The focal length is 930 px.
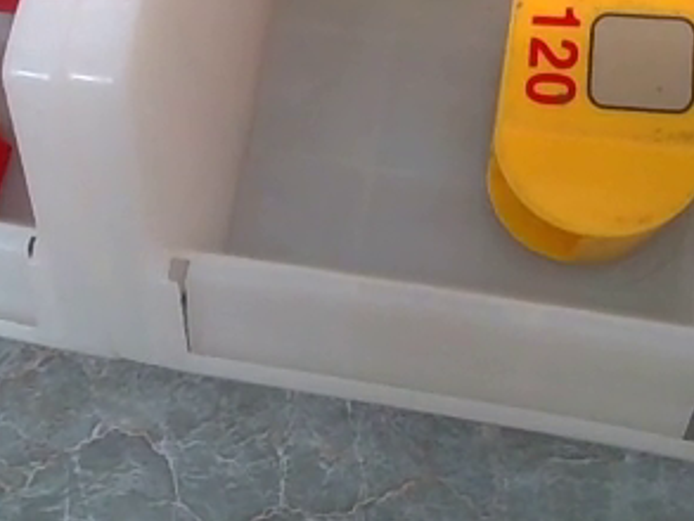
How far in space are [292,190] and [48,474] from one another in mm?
84

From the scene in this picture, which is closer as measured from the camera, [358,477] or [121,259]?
[121,259]

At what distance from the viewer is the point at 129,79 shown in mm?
137

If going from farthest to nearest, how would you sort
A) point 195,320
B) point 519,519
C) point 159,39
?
point 519,519, point 195,320, point 159,39

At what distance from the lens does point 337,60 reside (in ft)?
0.692

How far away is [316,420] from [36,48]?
0.102 meters

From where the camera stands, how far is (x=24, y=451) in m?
0.209

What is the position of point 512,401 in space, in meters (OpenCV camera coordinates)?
(0.028, 0.024, 0.164)

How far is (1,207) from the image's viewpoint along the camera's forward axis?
21.5cm

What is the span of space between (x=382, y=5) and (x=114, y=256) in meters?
0.092

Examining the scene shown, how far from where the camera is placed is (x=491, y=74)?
0.206m

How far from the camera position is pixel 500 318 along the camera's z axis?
0.157 m

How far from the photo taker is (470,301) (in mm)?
159

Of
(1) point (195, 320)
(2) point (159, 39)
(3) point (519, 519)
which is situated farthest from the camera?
(3) point (519, 519)

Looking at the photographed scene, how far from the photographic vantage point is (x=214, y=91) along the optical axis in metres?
0.179

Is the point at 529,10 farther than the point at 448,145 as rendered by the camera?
No

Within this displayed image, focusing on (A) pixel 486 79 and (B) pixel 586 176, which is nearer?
(B) pixel 586 176

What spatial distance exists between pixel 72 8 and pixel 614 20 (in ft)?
0.324

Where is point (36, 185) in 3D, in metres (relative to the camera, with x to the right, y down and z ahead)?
(-0.052, -0.012, 0.151)

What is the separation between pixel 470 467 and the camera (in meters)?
0.197

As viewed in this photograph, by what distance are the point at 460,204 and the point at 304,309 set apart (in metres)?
0.056

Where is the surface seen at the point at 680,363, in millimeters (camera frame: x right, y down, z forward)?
(54, 16, 154)
